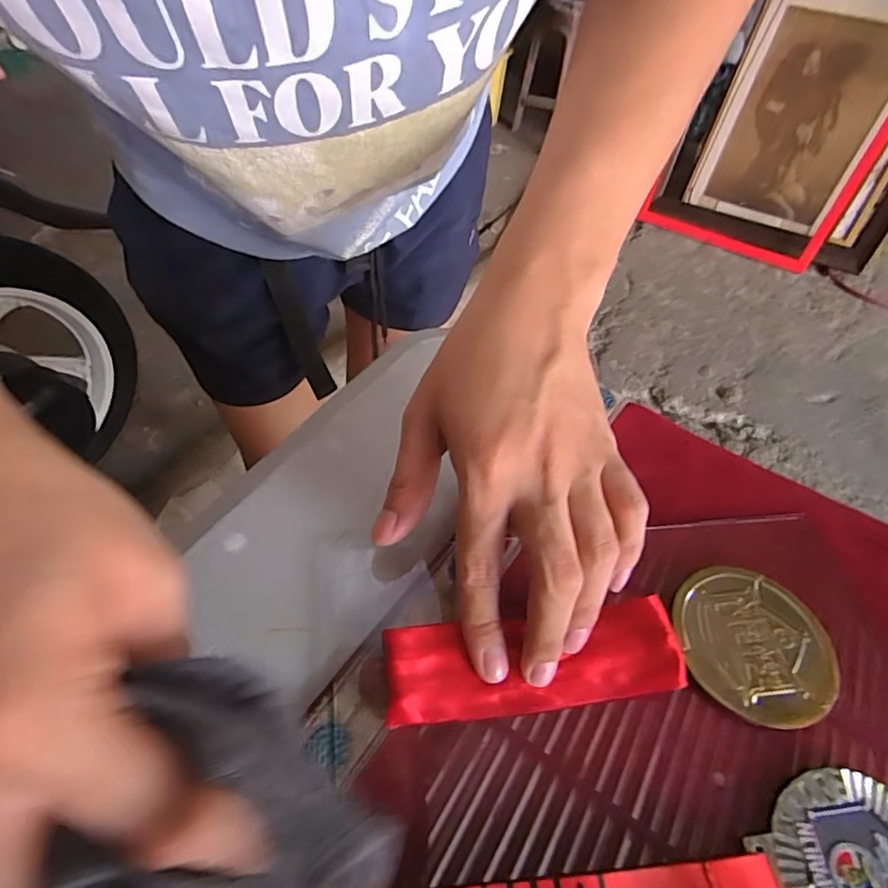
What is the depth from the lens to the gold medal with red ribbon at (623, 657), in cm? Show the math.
Edge pixels: (382, 643), (833, 646)
Actual size parallel to the image plane ≈ 19.7 cm
Size in the image = √((833 − 382)² + (646 − 643)²) = 451 px
Focal length ≈ 540 px
Depth = focal length × actual size ÷ size in the image = 540 × 19.7 ÷ 451 = 23.6 cm
